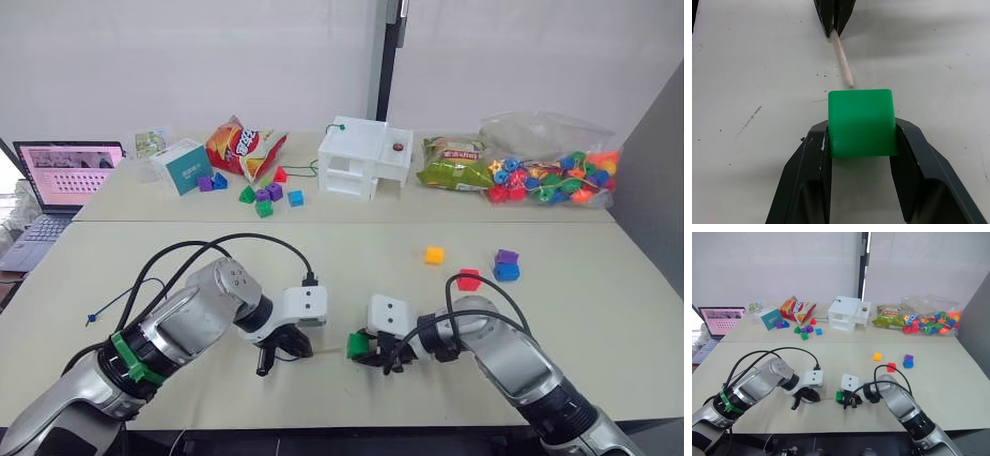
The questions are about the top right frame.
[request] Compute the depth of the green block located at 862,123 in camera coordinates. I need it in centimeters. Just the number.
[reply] 7.8
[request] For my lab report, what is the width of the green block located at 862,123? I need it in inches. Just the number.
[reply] 1.1
